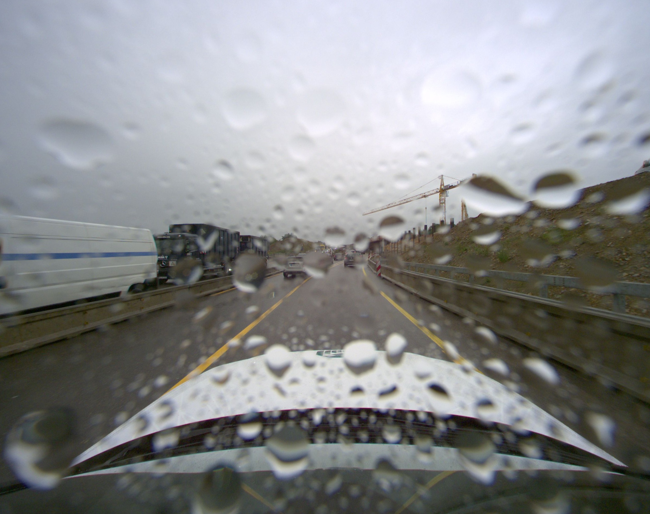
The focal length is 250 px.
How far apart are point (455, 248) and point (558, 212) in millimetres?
6689

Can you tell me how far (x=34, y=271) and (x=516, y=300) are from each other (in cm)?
913

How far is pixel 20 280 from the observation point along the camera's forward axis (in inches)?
196

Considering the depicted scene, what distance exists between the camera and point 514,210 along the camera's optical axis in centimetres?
1847

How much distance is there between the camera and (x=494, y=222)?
60.8ft

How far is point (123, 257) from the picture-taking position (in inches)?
289

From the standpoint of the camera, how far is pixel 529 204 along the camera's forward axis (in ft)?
57.8

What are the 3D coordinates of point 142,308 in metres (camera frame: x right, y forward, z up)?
(-4.85, 6.90, -1.34)

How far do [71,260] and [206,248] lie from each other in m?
11.9

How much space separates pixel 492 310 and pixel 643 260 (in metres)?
6.12

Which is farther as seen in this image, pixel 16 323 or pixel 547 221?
pixel 547 221

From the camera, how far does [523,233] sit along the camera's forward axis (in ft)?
45.4

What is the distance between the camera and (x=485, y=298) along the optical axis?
5216 millimetres

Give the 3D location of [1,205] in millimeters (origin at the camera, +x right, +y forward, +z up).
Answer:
(-6116, 4981, 956)

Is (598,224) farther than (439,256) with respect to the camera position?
No

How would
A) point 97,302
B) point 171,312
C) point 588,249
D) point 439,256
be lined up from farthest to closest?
point 439,256, point 588,249, point 171,312, point 97,302

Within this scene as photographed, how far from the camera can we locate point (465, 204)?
60.4 m

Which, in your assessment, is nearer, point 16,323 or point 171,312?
point 16,323

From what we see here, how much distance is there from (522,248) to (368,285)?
27.5 ft

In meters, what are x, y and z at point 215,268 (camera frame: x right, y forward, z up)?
(-7.98, 18.72, -0.80)

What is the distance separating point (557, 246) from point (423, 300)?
7.14 meters

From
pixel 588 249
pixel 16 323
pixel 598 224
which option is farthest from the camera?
pixel 598 224

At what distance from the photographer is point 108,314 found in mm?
6022
